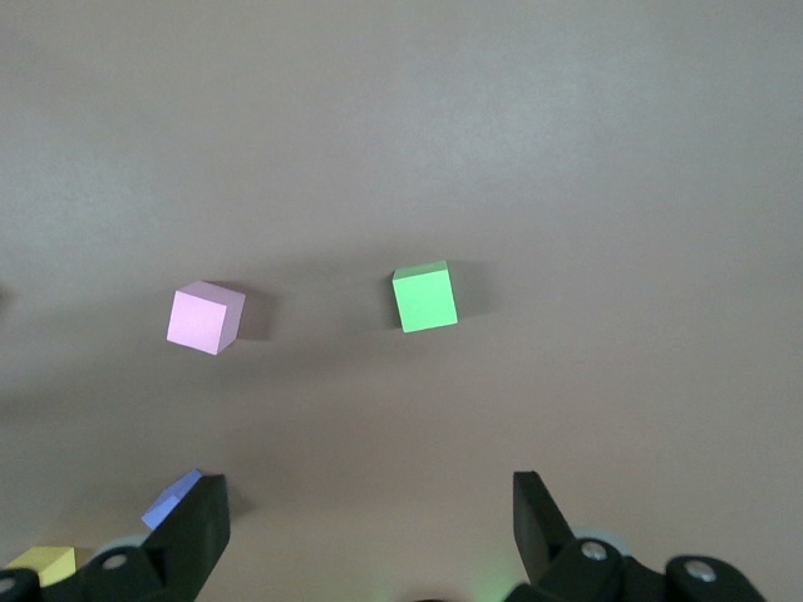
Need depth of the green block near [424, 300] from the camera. 522 mm.
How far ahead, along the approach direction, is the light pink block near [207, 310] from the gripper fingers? 373 mm.
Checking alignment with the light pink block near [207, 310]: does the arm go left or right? Left.
